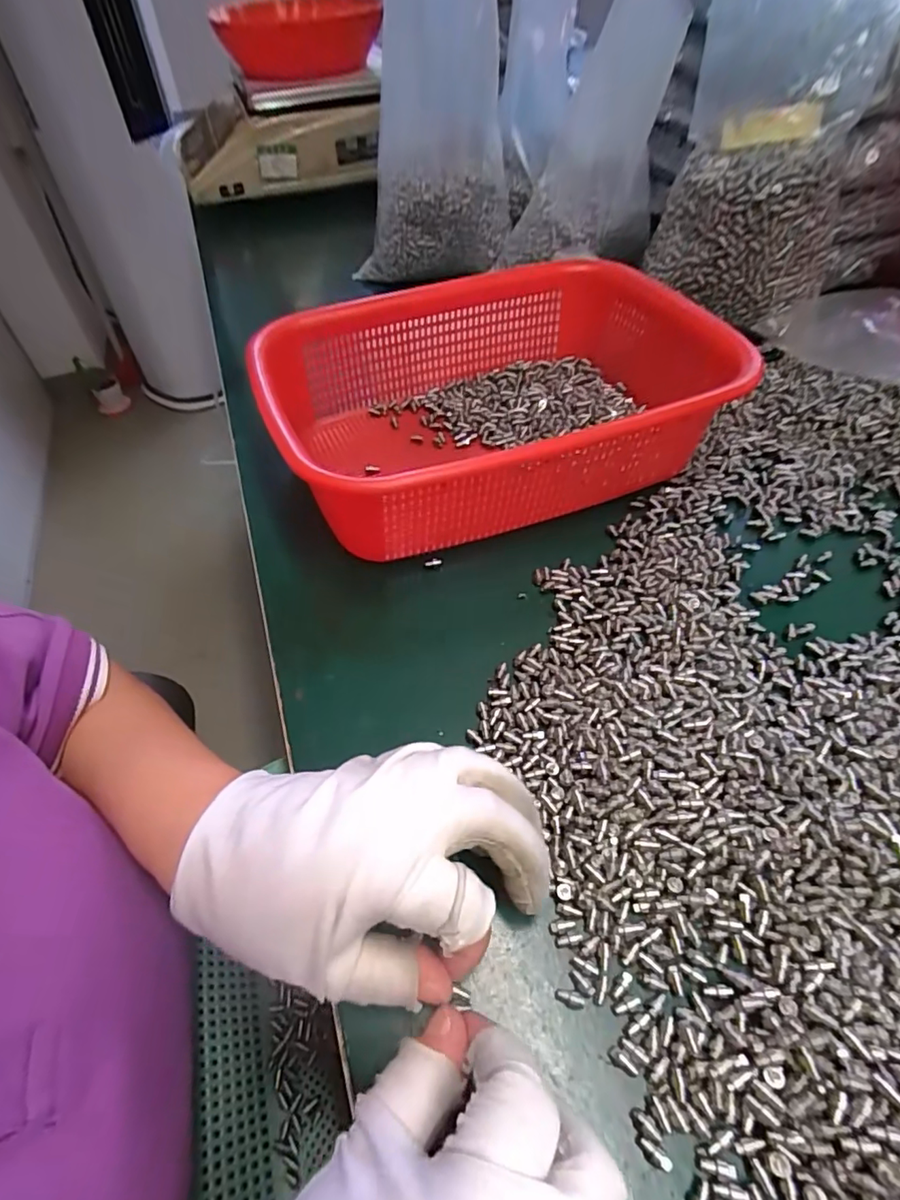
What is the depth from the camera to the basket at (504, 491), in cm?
36.6
